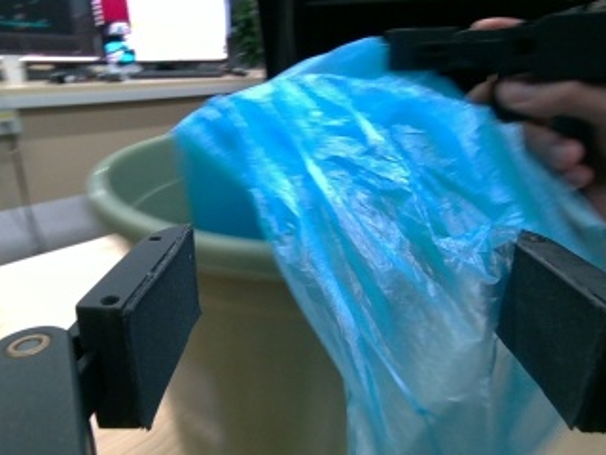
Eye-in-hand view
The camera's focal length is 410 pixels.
Operator: Checking: how far is the spot at pixel <305, 342> from my camera right now?
Robot: Its depth is about 0.16 metres.
Operator: which is nearer, the spot at pixel <256, 397> or the spot at pixel <300, 57>
Robot: The spot at pixel <256, 397> is the nearer one.
Operator: What is the depth value of the spot at pixel <315, 50>?
Robot: Its depth is about 1.58 metres.
Operator: What's the camera depth reading for the spot at pixel <133, 135>?
Robot: Maybe 1.69 metres.
Operator: depth from camera for the spot at pixel <44, 177>
Robot: The camera is 1.50 metres from the spot at pixel <44, 177>.
Operator: Estimate depth: the spot at pixel <269, 50>.
Robot: 1.66 metres, roughly.
